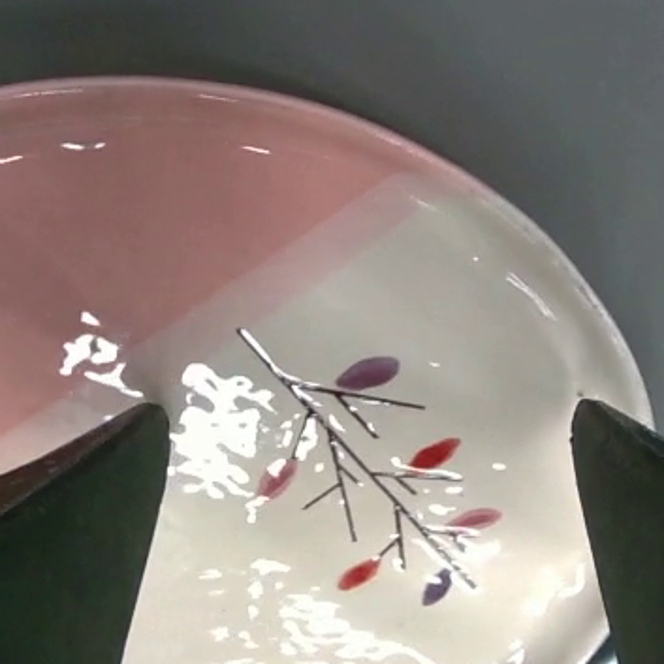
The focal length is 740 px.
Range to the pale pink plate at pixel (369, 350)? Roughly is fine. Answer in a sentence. Relative to the camera, the pale pink plate at pixel (369, 350) sits at a depth of 15 centimetres.
